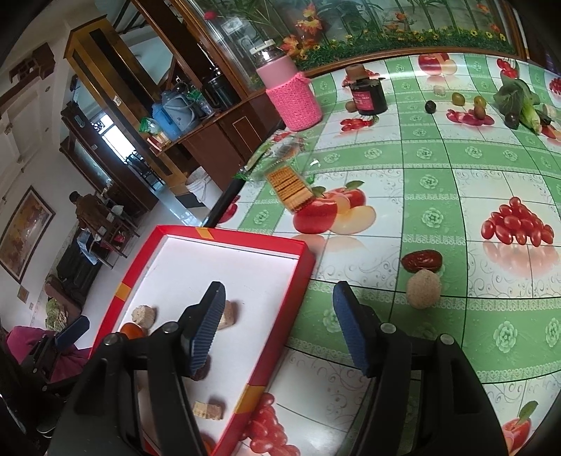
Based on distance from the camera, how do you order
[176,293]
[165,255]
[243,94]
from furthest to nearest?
[243,94], [165,255], [176,293]

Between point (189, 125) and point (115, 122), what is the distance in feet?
3.554

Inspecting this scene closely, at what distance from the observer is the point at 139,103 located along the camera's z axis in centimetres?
139.6

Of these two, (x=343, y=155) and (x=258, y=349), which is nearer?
(x=258, y=349)

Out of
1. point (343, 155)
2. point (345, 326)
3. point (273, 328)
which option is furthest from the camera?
point (343, 155)

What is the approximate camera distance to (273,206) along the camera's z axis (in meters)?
0.269

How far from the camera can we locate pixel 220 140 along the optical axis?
129.9 cm

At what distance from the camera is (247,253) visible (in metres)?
0.221

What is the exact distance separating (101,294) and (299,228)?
3.427m

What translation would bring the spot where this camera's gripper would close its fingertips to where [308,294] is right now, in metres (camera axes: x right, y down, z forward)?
(0.023, 0.015, 0.043)

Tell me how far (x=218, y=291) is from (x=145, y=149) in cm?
221.7

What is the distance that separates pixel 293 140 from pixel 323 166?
0.393ft

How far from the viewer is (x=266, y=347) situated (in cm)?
12.7

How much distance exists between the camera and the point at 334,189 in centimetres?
23.4

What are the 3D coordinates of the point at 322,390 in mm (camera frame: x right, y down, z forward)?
(30, 107, 115)

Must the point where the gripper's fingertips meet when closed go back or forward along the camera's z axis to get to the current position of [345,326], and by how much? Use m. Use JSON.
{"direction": "back", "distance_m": 0.038}

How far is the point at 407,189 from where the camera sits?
0.600 ft

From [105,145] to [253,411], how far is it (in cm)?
387.4

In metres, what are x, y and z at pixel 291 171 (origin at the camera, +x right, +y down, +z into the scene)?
(0.017, -0.077, 0.269)

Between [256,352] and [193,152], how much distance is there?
1.628m

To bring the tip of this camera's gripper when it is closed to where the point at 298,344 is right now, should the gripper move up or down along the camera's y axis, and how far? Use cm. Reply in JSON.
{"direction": "down", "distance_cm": 4.8}

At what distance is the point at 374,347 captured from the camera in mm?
66

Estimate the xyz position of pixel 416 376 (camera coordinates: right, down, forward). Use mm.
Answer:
(86, 91, 91)

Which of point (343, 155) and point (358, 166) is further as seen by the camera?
point (343, 155)

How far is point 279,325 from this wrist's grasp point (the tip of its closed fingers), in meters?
0.030

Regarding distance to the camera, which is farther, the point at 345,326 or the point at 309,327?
the point at 309,327

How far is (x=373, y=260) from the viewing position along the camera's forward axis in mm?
159
